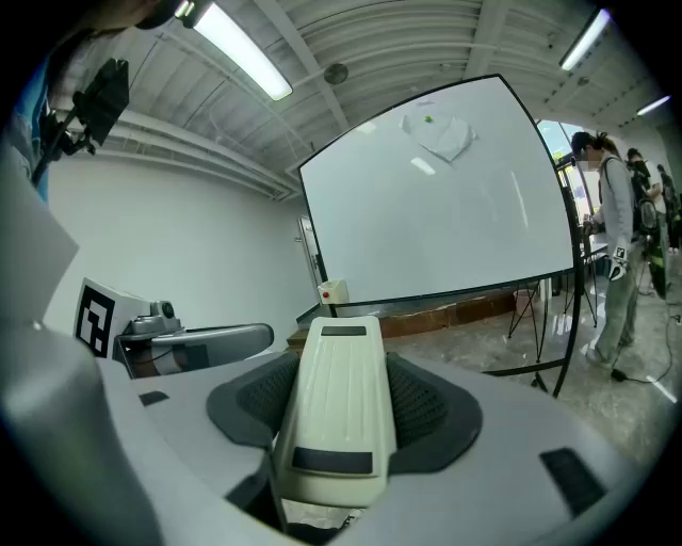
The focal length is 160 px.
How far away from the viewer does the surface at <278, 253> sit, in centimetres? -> Approximately 255.0 cm.
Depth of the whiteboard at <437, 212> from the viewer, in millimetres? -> Roughly 450 mm.
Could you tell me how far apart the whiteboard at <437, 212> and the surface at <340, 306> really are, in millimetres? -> approx 562 mm
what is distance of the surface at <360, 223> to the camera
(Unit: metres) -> 0.597 m, roughly.
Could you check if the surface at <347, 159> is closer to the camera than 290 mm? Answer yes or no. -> no
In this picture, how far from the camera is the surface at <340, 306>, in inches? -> I'd estimate 29.9 in.
